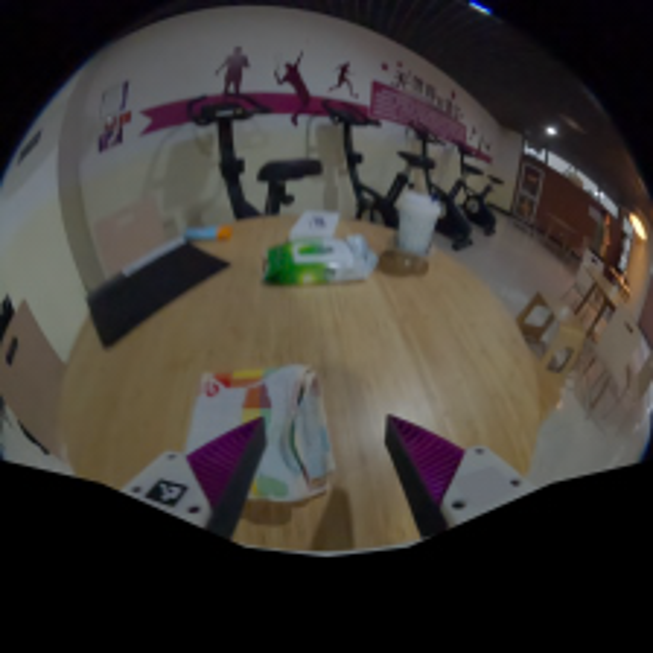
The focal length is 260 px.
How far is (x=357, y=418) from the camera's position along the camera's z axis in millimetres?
275

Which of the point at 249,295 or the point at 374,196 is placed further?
the point at 374,196

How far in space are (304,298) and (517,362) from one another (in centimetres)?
38.9

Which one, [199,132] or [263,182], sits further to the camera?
[199,132]

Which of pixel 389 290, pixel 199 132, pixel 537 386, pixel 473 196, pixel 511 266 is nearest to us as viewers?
pixel 537 386

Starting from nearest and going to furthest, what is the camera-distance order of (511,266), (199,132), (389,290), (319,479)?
1. (319,479)
2. (389,290)
3. (199,132)
4. (511,266)

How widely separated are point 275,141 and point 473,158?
4.443m

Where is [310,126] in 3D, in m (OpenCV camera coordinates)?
(-0.145, -1.759, 1.741)

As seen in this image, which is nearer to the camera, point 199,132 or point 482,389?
point 482,389

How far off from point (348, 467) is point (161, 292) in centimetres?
44.9

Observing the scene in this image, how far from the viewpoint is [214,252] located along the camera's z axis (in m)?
0.559

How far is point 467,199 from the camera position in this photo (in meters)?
3.424

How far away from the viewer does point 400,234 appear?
51.3 cm

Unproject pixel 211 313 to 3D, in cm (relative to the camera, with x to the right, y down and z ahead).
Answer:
(-19.3, -2.0, 39.6)

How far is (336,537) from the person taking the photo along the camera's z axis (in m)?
0.173

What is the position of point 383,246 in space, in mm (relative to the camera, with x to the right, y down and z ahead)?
(140, -196, 602)

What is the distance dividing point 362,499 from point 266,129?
2266 millimetres

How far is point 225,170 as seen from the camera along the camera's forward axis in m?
1.224

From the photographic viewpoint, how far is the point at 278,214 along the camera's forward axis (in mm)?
1183

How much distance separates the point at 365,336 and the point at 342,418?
5.44 inches

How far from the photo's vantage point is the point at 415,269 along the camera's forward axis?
20.15 inches

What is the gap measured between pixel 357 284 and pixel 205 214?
1775 mm

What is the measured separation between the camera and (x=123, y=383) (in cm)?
27.3
